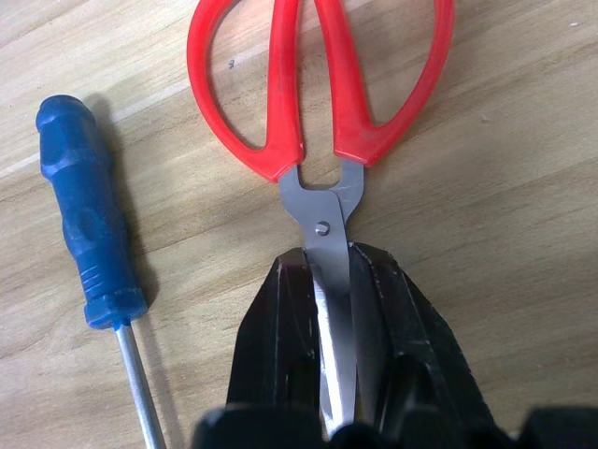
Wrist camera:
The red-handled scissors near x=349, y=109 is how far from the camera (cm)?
11.2 centimeters.
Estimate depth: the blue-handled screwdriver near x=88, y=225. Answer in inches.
4.7 inches.
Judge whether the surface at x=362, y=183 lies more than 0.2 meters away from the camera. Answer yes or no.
No.
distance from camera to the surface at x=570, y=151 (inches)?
3.9 inches.
